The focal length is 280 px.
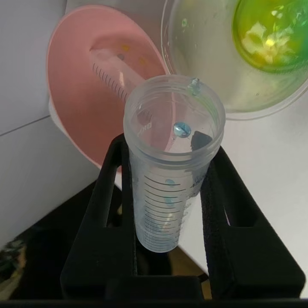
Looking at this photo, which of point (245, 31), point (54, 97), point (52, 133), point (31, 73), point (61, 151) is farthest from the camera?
point (61, 151)

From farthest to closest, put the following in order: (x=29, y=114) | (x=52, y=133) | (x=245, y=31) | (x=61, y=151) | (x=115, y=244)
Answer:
(x=61, y=151), (x=52, y=133), (x=29, y=114), (x=245, y=31), (x=115, y=244)

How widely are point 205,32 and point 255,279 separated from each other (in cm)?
22.3

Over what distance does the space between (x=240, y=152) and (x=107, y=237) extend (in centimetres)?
22.6

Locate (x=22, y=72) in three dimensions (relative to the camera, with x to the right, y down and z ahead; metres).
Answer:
(-0.162, -0.101, 0.331)

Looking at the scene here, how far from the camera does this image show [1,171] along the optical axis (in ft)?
1.418

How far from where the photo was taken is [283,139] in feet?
0.811

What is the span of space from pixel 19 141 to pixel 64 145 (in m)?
0.121

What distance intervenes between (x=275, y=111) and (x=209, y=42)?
8.3cm

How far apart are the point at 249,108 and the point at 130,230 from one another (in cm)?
20.7

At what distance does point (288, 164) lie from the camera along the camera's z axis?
0.255 meters

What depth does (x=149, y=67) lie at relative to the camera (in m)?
0.268

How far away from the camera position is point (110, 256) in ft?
0.231

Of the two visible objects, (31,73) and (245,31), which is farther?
(31,73)

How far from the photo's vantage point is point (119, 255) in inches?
2.81

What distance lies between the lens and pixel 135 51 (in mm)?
271

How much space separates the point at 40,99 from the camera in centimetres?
39.3

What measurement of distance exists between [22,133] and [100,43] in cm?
22.0

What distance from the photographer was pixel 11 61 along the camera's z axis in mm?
307

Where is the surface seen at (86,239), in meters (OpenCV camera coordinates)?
(-0.018, 0.023, 0.074)

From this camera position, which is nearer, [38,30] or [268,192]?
[268,192]

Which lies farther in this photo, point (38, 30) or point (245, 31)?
point (38, 30)

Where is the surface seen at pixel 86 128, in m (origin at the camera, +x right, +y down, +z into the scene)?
(-0.073, -0.028, 0.297)
